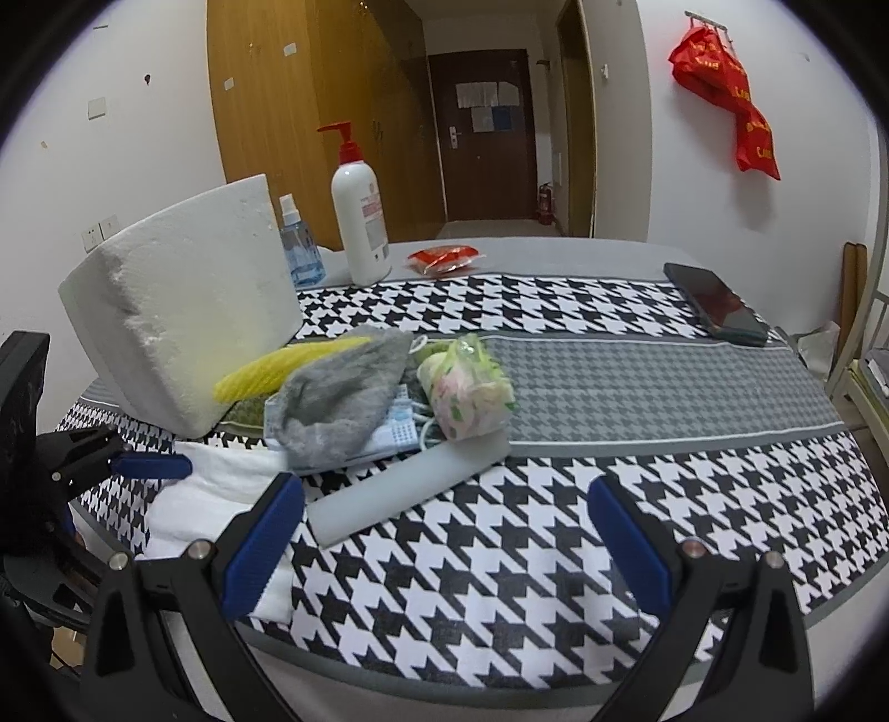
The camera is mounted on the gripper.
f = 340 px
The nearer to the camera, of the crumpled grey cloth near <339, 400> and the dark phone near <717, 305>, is the crumpled grey cloth.
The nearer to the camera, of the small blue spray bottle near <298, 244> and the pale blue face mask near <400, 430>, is the pale blue face mask.
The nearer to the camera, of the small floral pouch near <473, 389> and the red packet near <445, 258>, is the small floral pouch.
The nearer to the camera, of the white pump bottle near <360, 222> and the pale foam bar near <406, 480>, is the pale foam bar.
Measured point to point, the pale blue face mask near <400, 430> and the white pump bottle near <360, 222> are 0.265 m apart.
